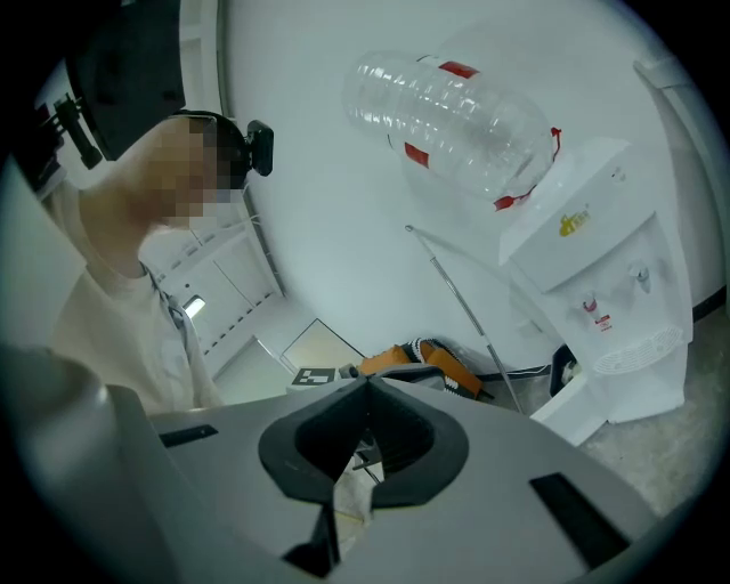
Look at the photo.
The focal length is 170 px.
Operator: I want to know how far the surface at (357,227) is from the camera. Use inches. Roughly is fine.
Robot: 35 in
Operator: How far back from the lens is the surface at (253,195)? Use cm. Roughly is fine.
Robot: 144 cm
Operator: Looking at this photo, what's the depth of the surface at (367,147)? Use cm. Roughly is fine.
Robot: 55 cm
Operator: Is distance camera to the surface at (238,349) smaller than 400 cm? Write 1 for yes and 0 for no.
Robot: 1
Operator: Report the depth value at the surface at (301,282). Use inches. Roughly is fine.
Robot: 88 in
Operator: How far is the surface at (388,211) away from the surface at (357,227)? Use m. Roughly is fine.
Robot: 0.23 m
